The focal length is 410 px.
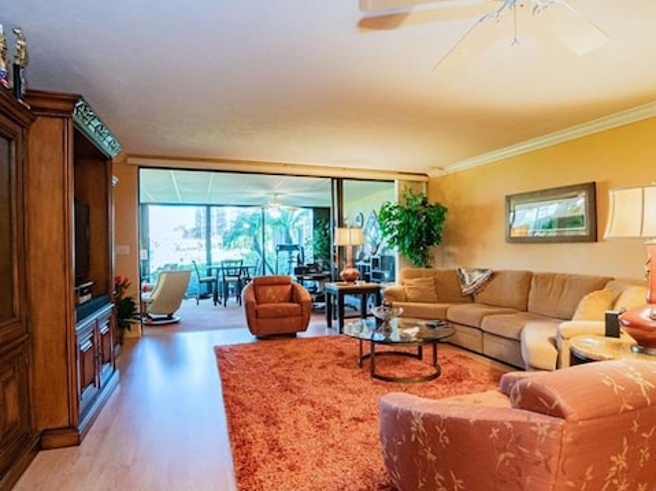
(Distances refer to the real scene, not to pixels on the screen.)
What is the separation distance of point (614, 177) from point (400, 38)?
110 inches

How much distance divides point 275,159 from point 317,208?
4669 mm

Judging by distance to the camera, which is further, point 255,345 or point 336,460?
point 255,345

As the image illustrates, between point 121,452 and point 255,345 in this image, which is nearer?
point 121,452

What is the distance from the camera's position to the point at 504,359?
3.79 m

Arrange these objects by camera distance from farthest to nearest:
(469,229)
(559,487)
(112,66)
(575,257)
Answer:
(469,229) → (575,257) → (112,66) → (559,487)

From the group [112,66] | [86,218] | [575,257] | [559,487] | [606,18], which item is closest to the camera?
[559,487]

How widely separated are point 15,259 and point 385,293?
386 cm

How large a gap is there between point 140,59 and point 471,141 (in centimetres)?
351

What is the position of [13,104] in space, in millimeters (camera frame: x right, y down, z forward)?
(-1615, -726, 2200)

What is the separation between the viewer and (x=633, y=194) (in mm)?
1907

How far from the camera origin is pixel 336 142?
4.75 meters

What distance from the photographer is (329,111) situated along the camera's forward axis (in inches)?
143

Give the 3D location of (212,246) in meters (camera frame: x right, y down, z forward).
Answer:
(-2.68, 0.03, 9.74)

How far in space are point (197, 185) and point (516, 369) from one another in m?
6.10

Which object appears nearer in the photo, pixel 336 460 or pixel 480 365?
pixel 336 460

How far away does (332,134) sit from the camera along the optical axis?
4397 mm

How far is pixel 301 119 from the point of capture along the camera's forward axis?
387 centimetres

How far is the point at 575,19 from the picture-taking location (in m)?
1.64

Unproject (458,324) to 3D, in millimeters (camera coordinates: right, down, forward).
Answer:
(1460, 887, 4467)

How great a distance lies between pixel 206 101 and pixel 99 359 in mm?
2190

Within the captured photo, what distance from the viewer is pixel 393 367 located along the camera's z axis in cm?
378

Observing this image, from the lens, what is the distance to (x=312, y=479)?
205 centimetres
